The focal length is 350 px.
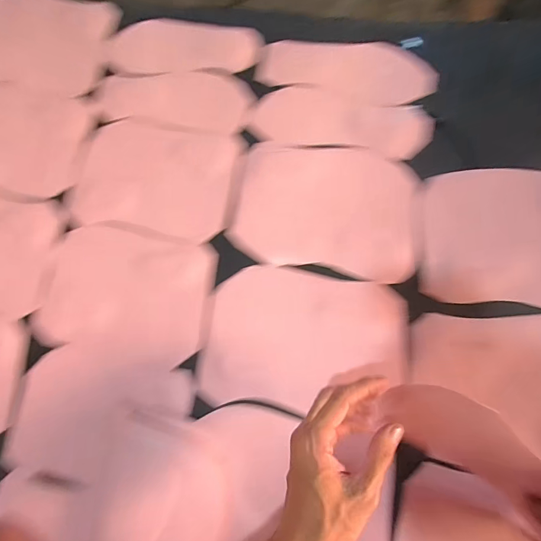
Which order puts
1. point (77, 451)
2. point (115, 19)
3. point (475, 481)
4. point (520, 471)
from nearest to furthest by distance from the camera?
point (520, 471) < point (475, 481) < point (77, 451) < point (115, 19)

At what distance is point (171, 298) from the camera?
1.665 ft

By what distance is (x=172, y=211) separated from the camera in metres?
0.532

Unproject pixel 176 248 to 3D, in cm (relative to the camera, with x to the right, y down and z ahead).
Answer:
(-14.0, -3.2, 52.2)

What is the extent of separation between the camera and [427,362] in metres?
0.426

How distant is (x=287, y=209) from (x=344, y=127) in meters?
0.150

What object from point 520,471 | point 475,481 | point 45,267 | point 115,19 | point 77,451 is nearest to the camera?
point 520,471

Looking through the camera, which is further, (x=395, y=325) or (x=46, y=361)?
(x=46, y=361)

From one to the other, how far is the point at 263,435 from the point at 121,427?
18.7 cm

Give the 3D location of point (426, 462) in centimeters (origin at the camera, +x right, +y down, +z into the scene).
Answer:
(17.9, 22.1, 40.4)

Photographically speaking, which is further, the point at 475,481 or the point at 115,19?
the point at 115,19

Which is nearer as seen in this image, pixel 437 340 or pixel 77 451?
pixel 437 340

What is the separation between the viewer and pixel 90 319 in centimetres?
52.1

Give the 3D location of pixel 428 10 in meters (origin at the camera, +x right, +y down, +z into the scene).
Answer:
(0.261, -0.429, 0.580)

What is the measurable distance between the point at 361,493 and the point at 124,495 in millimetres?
315

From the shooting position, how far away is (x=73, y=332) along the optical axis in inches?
20.50

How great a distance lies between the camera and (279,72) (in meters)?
0.555

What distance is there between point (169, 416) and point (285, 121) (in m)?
0.455

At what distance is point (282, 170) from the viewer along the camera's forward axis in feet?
1.731

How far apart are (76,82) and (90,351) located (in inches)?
17.18

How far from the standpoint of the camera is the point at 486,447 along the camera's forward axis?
1.138 feet

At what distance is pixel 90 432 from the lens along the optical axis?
1.552 feet

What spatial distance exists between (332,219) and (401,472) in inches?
12.91
